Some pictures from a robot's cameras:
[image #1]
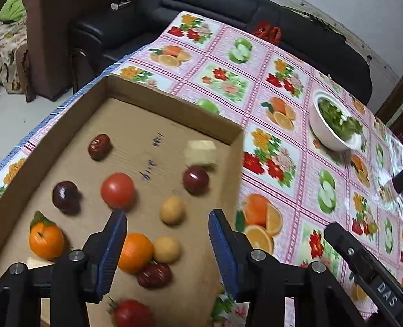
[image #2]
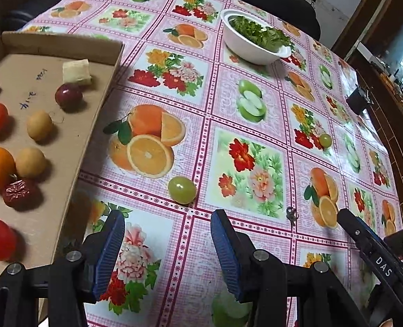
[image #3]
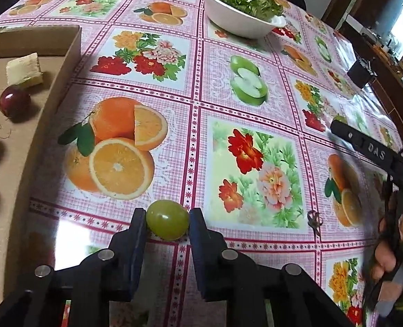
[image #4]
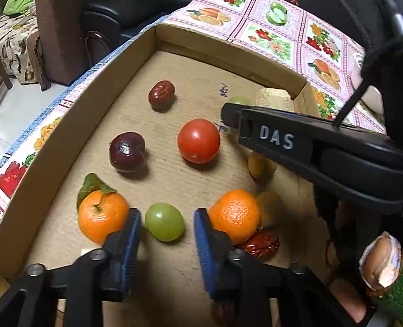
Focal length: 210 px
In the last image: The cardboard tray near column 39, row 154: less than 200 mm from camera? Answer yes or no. Yes.
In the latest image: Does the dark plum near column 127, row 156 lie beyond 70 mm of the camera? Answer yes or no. Yes.
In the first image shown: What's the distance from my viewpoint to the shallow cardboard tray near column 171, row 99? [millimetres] It's 266 mm away.
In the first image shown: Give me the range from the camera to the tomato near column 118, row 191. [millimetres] 181 mm.
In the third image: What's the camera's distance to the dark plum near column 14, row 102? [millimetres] Depth: 109 mm.
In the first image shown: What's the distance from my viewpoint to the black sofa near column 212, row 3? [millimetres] Maybe 1105 mm.
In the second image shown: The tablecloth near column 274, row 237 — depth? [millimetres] The camera is 203 mm from the tablecloth near column 274, row 237.
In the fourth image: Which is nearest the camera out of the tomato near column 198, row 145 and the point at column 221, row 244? The point at column 221, row 244.
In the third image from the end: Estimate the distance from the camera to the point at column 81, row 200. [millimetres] Approximately 154 mm.
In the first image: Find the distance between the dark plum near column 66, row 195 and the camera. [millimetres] It's about 164 mm away.
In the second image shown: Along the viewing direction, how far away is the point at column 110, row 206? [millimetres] Maybe 162 mm.
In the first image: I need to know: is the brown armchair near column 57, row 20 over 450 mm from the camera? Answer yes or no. Yes.
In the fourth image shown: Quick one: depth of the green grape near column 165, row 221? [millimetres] Around 123 mm.
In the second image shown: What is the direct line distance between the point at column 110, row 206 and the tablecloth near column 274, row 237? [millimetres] approx 162 mm
